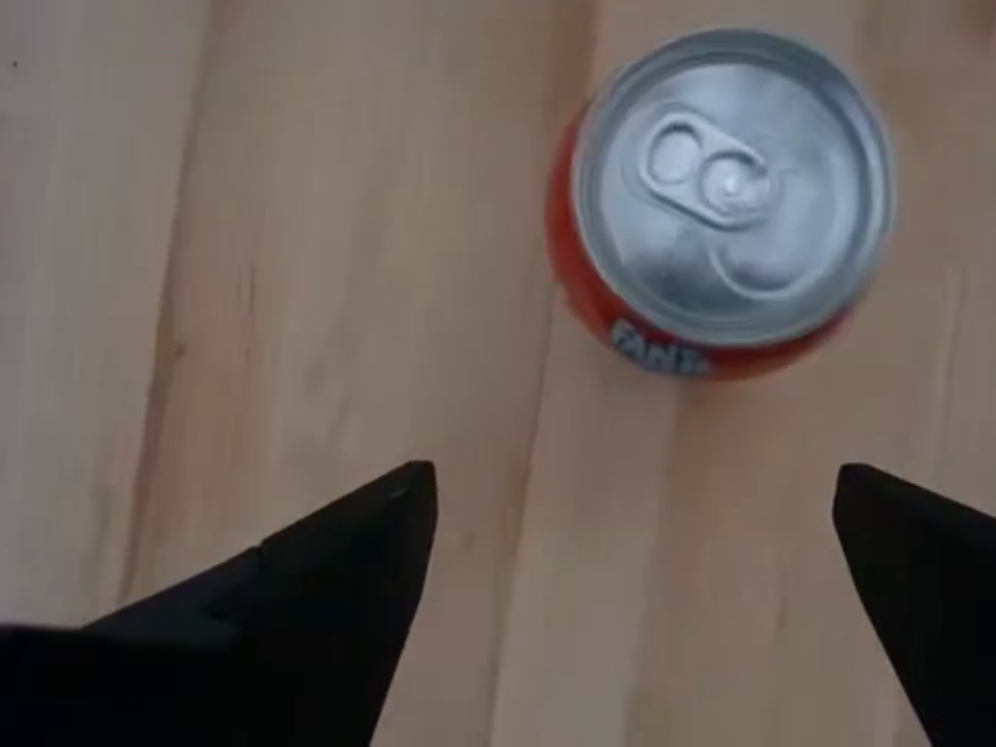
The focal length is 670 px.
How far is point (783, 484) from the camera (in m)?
0.239
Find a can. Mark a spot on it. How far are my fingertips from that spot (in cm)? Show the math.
Where the fingertips would meet: pixel (643, 497), depth ~ 11.0 cm
Can: pixel (723, 206), depth ~ 11.6 cm
Forward = object depth - fingertip depth = 11.6 - 11.0 = 0.6 cm
Right of the fingertips ~ 1.5 cm
Down from the fingertips ~ -4.9 cm
Total distance = sqrt(forward**2 + right**2 + down**2) = sqrt(0.6**2 + 1.5**2 + (-4.9)**2) = 5.2 cm
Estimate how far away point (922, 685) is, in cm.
8.6
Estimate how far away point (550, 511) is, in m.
0.238
